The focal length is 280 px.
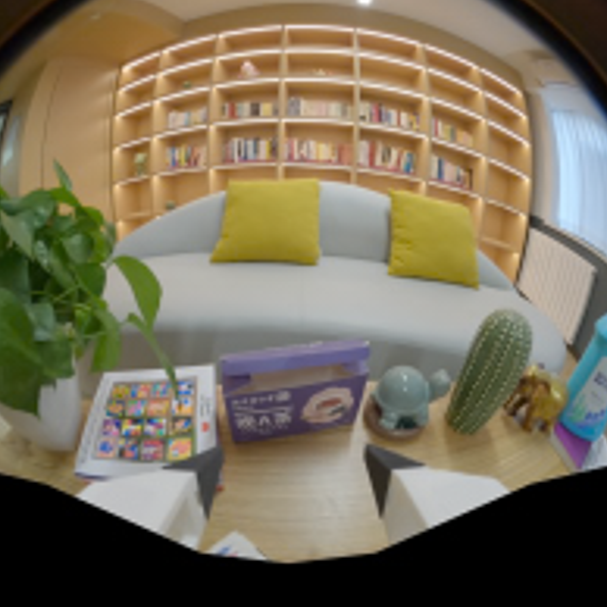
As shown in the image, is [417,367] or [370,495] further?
[417,367]

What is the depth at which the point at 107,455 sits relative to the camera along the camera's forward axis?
0.22 m

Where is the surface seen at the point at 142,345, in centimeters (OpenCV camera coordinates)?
(-42.7, 10.9, 63.1)

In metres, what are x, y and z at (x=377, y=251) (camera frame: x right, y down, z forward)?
(0.313, -0.221, 1.121)

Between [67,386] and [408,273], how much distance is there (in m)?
1.04

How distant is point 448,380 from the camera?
299mm

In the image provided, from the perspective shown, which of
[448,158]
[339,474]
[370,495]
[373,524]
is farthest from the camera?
[448,158]

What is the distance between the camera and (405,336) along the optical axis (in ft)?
2.15

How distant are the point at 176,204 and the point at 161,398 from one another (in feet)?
8.36

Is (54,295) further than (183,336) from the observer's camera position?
No

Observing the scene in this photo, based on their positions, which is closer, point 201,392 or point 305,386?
point 305,386

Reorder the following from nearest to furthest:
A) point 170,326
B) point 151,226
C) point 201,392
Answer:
point 201,392, point 170,326, point 151,226

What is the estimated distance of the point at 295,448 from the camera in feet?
0.97

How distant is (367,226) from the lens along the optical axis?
3.599 ft

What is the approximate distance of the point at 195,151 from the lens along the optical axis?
6.723ft

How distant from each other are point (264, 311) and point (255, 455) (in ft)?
1.45

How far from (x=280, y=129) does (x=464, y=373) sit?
2.09 meters

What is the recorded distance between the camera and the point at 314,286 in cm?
85.5

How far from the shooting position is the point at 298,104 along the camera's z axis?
178.1 centimetres

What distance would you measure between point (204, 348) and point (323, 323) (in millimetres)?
313

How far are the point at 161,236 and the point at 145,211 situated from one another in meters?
1.75

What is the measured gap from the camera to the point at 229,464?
267 millimetres

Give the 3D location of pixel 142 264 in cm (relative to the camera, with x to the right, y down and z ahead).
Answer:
(-17.8, -4.6, 26.4)
